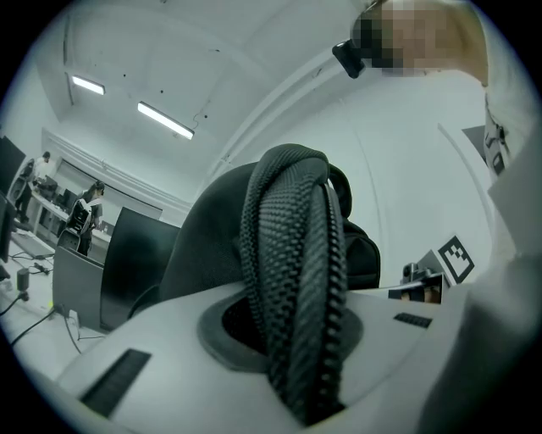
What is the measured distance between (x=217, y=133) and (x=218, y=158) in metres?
0.574

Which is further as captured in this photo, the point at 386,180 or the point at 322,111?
the point at 322,111

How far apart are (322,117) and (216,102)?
5.711 ft

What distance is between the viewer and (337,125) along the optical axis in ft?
2.910

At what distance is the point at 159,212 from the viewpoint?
232.3 cm

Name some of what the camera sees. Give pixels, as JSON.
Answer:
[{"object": "woven strap", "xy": [284, 221]}]

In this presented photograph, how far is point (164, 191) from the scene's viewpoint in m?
2.139

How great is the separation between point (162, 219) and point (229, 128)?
93.92 inches

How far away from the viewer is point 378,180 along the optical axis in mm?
531

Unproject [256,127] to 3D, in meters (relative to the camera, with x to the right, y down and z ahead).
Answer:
(-0.222, -1.196, 1.515)

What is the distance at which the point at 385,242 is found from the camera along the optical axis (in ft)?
1.418

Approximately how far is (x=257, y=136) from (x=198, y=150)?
52.47 inches

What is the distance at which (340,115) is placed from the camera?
891mm

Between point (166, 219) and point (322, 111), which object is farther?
point (166, 219)

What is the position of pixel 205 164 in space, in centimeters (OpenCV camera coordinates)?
(-154.9, -118.3, 263.3)

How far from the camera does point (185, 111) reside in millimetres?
1660

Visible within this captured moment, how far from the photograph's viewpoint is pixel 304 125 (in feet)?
4.191

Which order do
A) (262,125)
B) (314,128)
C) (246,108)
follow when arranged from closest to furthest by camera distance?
(314,128), (262,125), (246,108)
